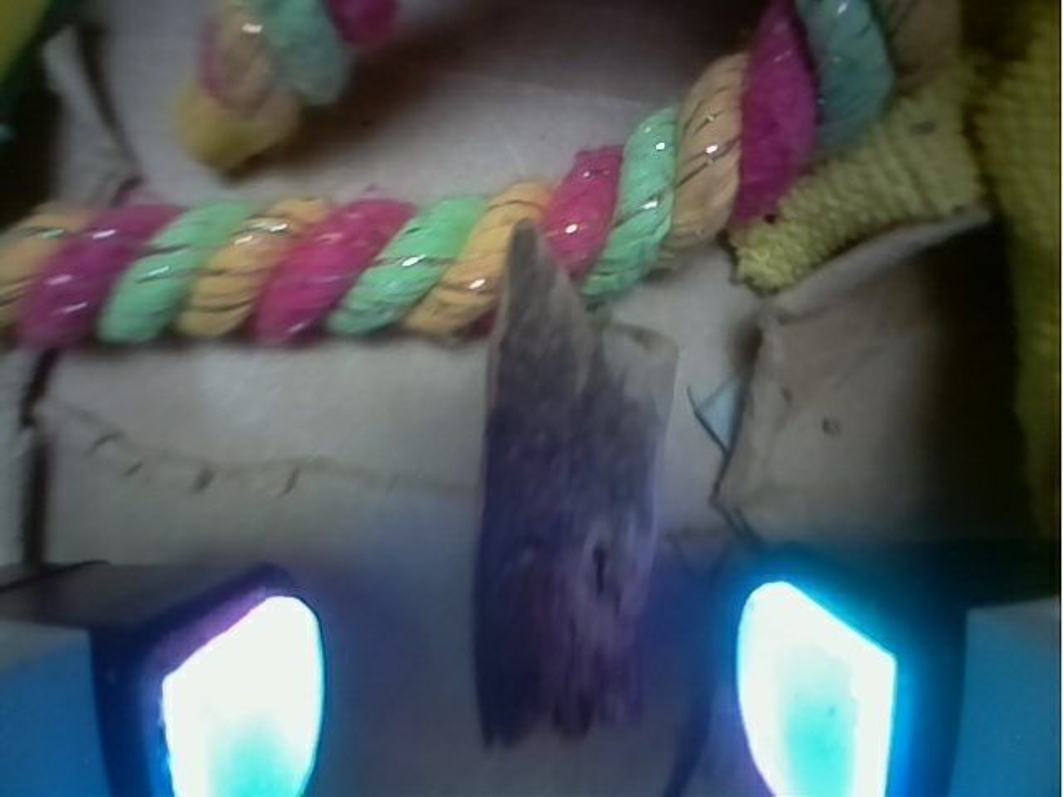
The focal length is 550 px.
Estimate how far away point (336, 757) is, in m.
0.080
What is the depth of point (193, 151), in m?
0.073
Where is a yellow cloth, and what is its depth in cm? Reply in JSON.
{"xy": [909, 173], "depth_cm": 5.8}
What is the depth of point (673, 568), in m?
0.082
